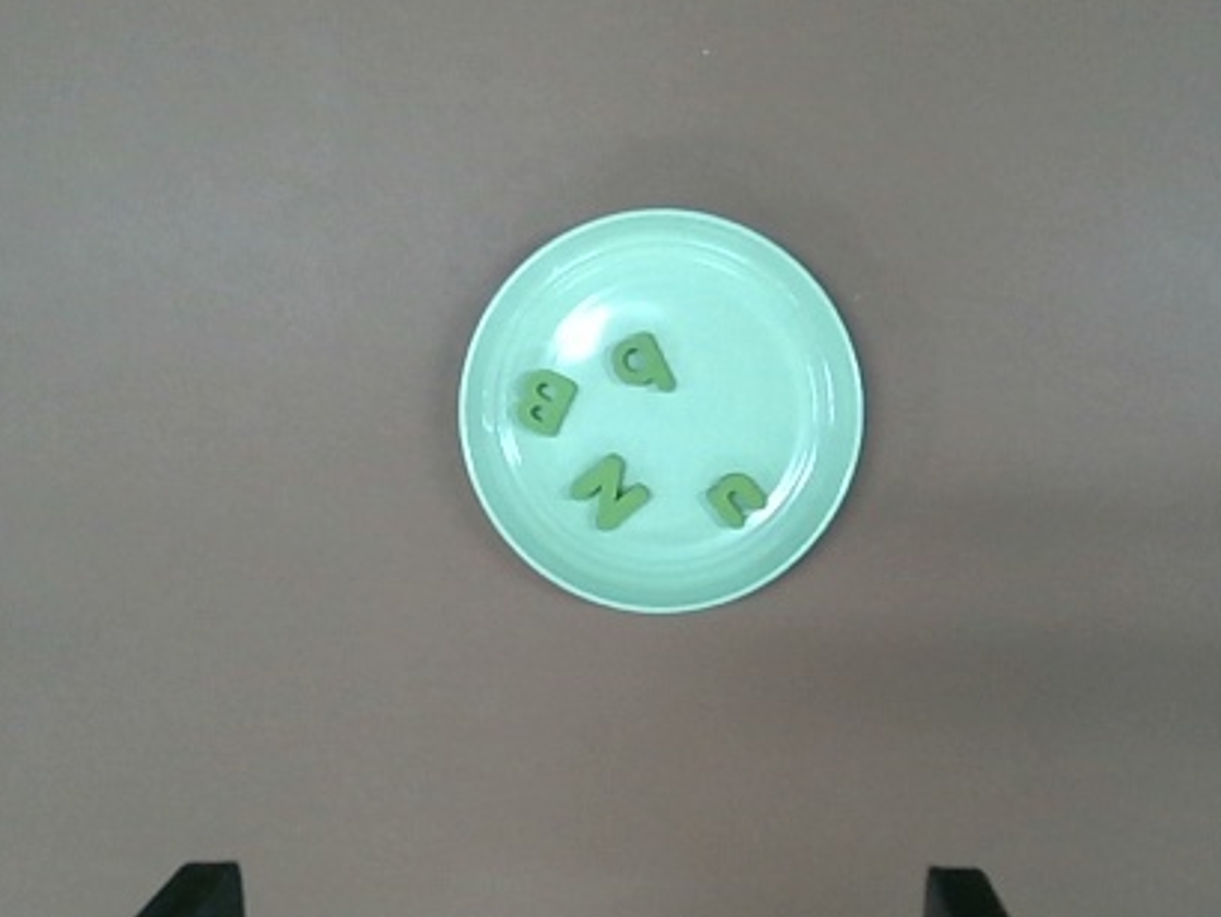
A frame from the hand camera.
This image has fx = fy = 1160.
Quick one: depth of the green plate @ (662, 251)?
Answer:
Roughly 23 in
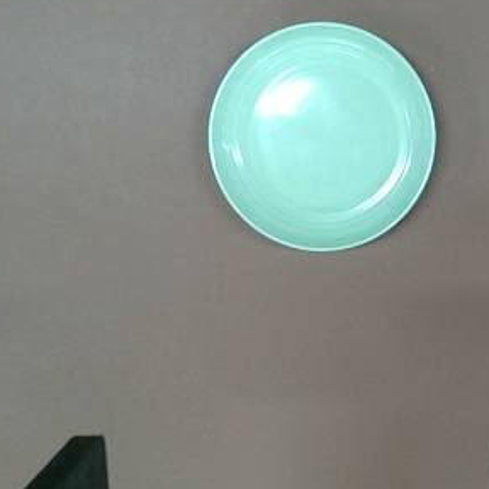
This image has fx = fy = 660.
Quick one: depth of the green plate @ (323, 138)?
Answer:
Roughly 24 in
